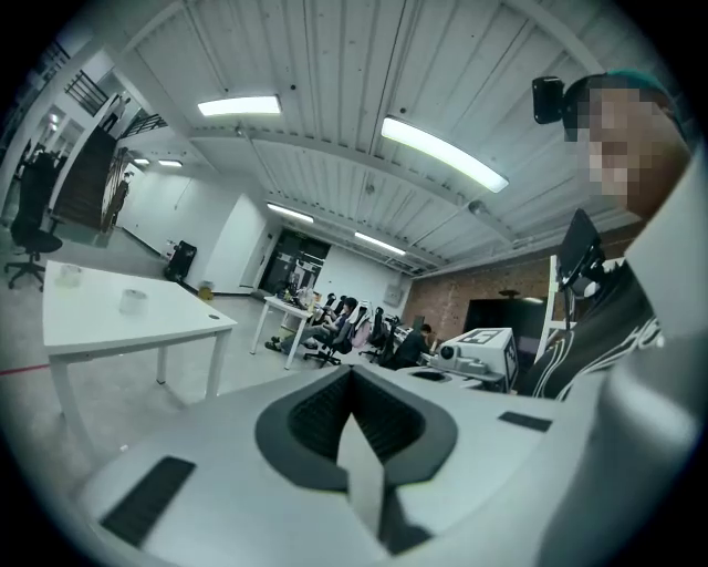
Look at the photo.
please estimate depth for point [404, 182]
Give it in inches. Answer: 63.7
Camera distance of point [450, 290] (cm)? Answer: 283.4
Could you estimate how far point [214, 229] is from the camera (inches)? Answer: 95.7
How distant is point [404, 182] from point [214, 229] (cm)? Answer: 316.9
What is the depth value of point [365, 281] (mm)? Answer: 4049
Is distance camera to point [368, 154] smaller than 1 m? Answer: no
